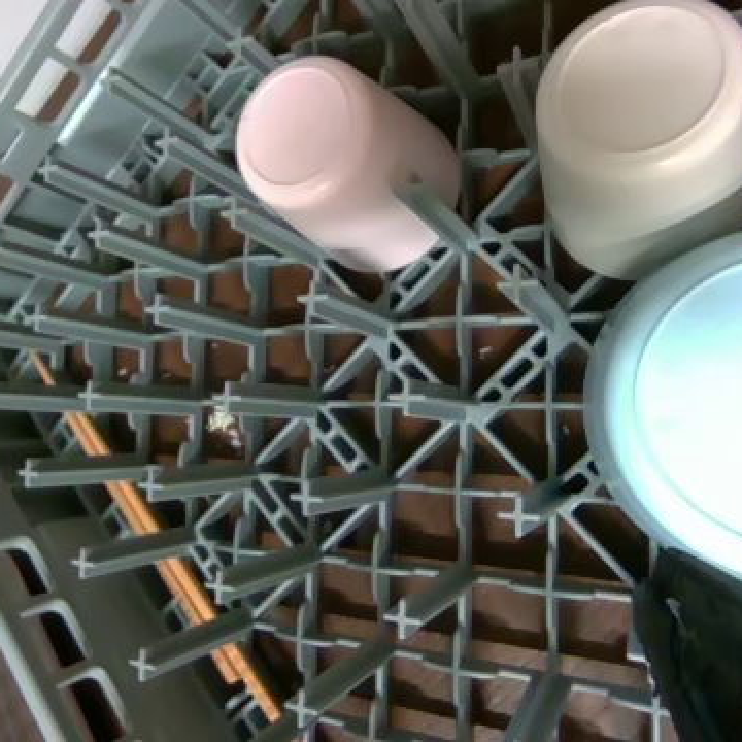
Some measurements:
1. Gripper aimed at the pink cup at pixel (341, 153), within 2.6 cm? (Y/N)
N.
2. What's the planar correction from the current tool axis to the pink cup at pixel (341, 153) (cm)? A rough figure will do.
1 to the right / 4 up
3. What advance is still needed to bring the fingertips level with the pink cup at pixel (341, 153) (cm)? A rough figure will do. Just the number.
17
